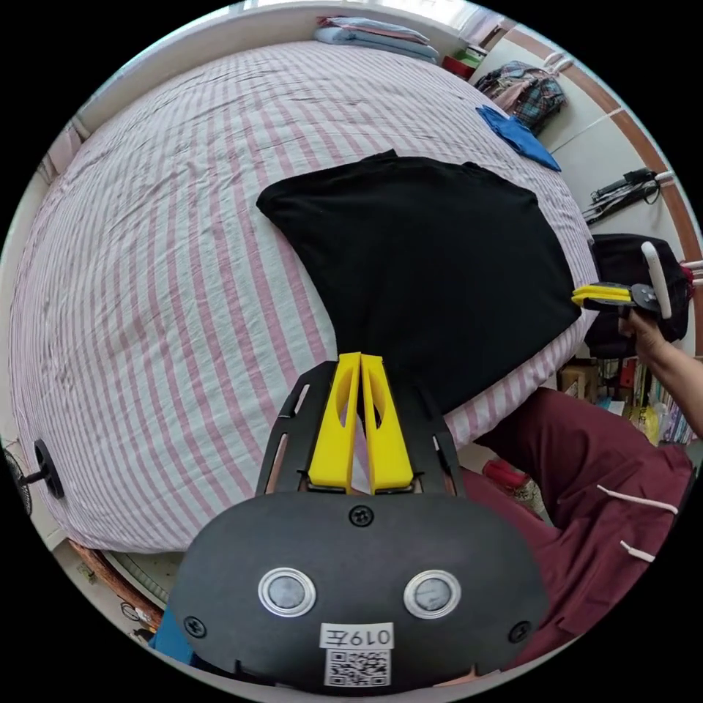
Query: Depth of the surface at (447, 326) from the viewer?
A: 3.3 centimeters
B: 6.1 centimeters
C: 11.1 centimeters
D: 20.1 centimeters
Result: D
Query: What's the depth to the surface at (307, 290)?
A: 47.9 centimeters
B: 19.4 centimeters
C: 30.5 centimeters
Result: B
Query: Is the separation between the surface at (323, 343) and the camera under 29 centimeters?
A: No
B: Yes
Result: B
Query: what is distance between the surface at (369, 217) and the surface at (323, 343)
A: 8.5 centimeters
B: 14.3 centimeters
Result: B
Query: What distance is the surface at (369, 217) from the camera at?
A: 31.8 centimeters
B: 19.0 centimeters
C: 88.5 centimeters
D: 53.0 centimeters
Result: B
Query: please estimate depth for the surface at (347, 302)
A: 4.2 centimeters
B: 18.6 centimeters
C: 8.9 centimeters
Result: B
Query: Can you tell how far the surface at (277, 222) is from the camera?
A: 36.1 centimeters
B: 17.4 centimeters
C: 74.9 centimeters
Result: B
Query: At what distance from the camera does the surface at (283, 255) appear?
A: 18.9 centimeters
B: 3.9 centimeters
C: 8.6 centimeters
D: 41.5 centimeters
Result: A
